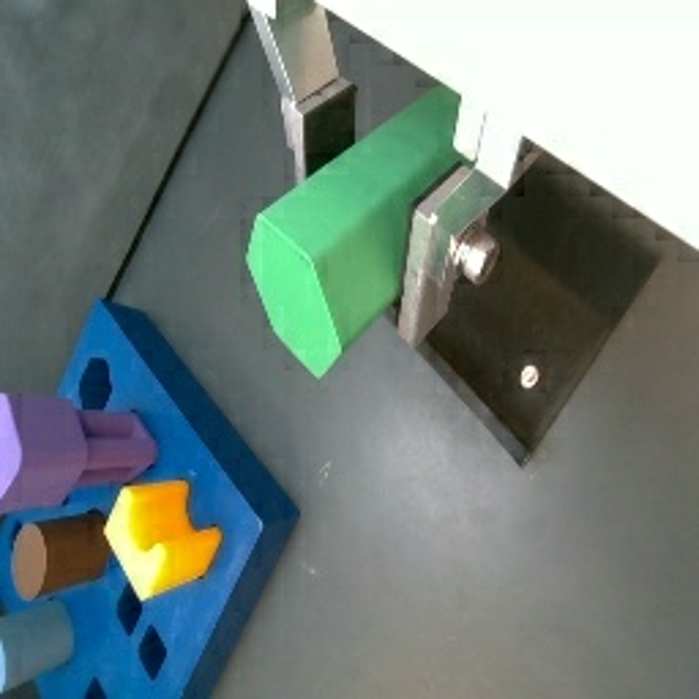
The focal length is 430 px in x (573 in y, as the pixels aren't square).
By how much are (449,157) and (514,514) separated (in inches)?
7.51

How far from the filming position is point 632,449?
0.243 m

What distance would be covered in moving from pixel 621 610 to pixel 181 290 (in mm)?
382

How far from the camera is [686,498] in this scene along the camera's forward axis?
231 mm

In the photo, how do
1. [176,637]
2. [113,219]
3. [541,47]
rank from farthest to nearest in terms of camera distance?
[113,219], [176,637], [541,47]

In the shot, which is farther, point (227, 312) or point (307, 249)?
point (227, 312)

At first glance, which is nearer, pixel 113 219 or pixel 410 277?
pixel 410 277

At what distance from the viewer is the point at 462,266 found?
11.6cm

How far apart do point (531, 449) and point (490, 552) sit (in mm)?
56

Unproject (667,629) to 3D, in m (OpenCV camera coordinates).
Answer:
(0.176, 0.112, 0.229)

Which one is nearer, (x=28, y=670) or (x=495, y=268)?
(x=495, y=268)

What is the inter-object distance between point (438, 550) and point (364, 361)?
4.34 inches

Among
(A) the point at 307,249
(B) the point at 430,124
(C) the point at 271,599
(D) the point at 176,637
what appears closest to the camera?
(A) the point at 307,249

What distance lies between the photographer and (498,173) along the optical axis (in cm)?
10.1

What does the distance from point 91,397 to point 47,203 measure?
14.6cm

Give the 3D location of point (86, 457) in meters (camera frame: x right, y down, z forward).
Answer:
(-0.164, 0.050, 0.272)

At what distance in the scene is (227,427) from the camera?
35.5 cm

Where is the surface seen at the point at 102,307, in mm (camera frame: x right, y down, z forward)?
(-211, -30, 375)

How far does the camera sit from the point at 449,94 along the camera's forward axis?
158mm

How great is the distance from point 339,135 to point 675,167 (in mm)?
107

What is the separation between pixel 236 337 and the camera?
37.0cm

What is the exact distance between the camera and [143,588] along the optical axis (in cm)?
25.5

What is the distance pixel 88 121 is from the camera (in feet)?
1.277
